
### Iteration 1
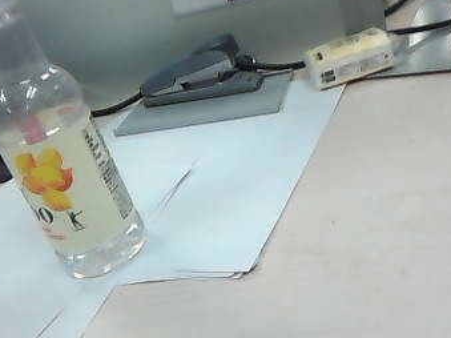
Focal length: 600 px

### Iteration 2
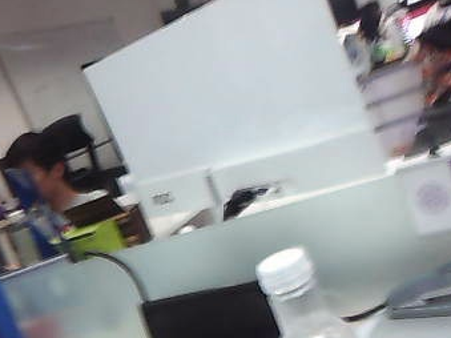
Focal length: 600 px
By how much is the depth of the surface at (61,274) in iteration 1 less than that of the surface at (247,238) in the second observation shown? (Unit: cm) 37.9 cm
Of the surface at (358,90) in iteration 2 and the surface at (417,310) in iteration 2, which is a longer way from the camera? the surface at (358,90) in iteration 2
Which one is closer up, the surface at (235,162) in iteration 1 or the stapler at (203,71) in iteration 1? the surface at (235,162) in iteration 1
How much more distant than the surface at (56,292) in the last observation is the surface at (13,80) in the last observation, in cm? 403.3 cm
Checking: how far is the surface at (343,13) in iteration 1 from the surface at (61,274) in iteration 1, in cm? 37.9 cm
